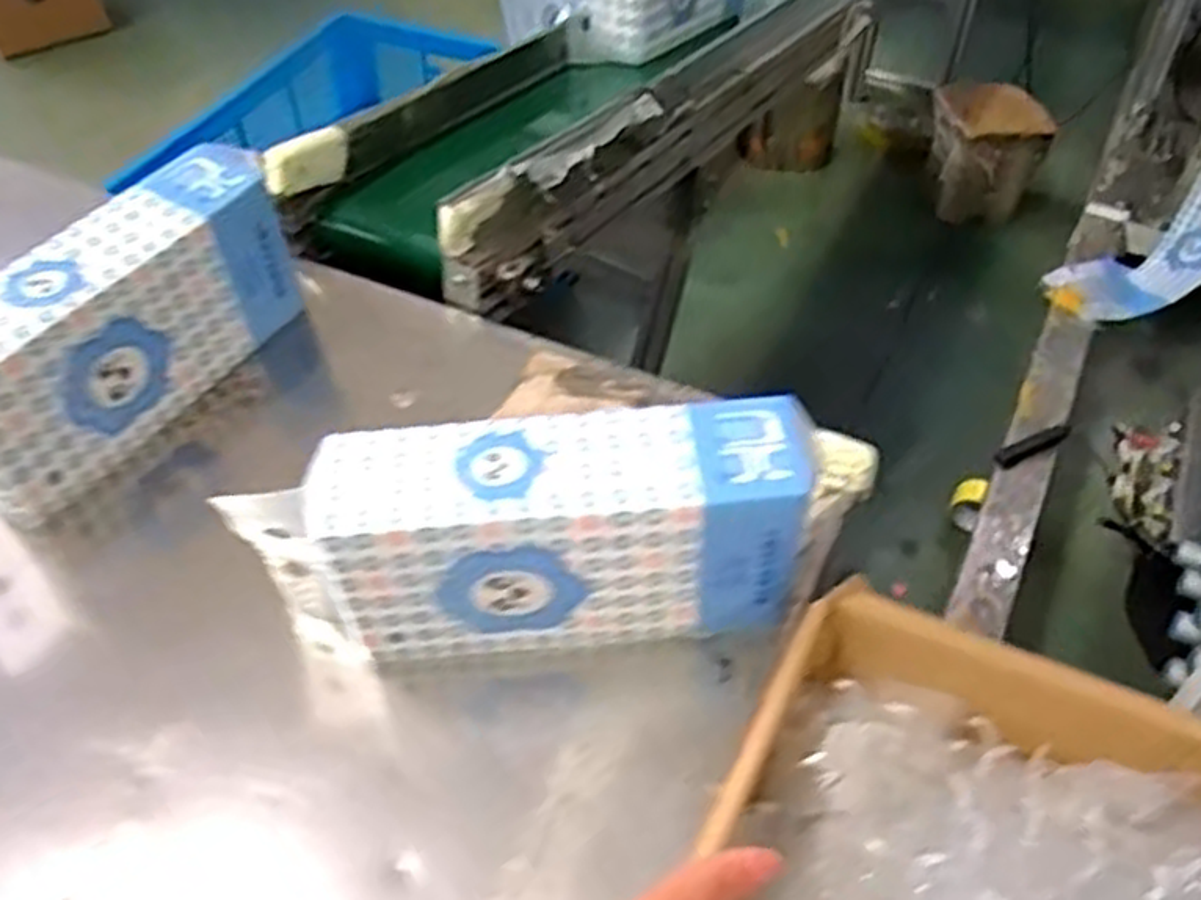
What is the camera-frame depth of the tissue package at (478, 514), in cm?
73.0
